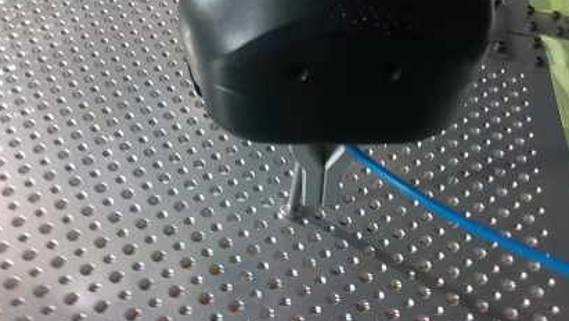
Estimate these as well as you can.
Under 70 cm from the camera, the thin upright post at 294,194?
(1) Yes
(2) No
(1)
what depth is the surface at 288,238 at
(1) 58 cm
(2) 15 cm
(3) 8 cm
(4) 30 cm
(4)
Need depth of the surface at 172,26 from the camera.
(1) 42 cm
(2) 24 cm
(1)
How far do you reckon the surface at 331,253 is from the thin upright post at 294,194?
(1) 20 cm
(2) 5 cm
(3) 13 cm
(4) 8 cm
(2)
